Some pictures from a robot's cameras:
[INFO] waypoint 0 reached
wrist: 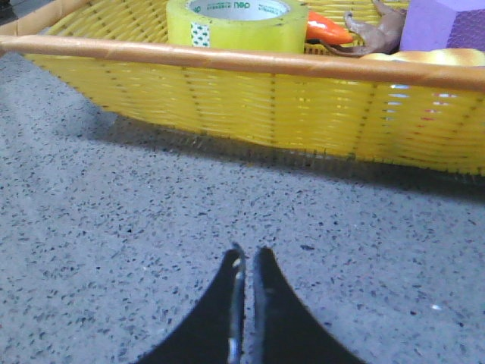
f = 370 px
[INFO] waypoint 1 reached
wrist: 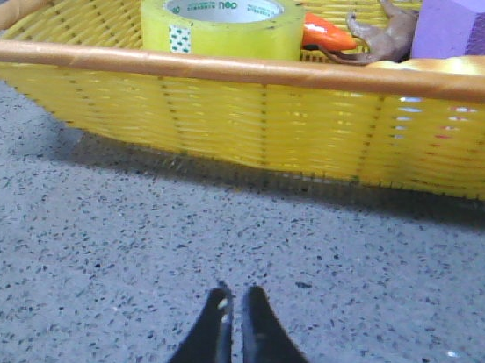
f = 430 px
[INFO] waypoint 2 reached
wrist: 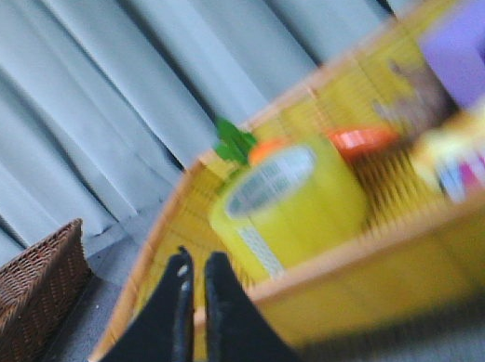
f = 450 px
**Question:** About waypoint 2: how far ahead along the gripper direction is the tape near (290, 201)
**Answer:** 0.181 metres

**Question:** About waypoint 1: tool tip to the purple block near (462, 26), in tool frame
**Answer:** Right 0.149 metres / up 0.078 metres / forward 0.198 metres

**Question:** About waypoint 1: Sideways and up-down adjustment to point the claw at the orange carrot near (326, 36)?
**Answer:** Right 0.076 metres / up 0.073 metres

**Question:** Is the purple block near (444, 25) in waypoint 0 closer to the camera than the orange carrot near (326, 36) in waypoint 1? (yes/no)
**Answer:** Yes

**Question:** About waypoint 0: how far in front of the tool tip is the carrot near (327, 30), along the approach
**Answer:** 0.263 metres

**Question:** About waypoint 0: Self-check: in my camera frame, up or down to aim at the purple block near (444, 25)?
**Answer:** Up

